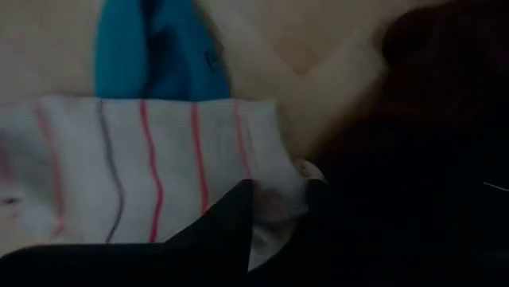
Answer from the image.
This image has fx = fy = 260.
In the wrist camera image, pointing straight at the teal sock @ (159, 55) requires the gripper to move up.
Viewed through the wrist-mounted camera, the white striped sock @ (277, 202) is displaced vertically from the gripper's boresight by 3 millimeters down.
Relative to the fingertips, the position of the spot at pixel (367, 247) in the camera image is lower.
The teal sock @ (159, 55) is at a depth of 104 millimeters.
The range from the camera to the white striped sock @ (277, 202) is 105 millimeters.
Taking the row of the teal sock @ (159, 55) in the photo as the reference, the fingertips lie below it.
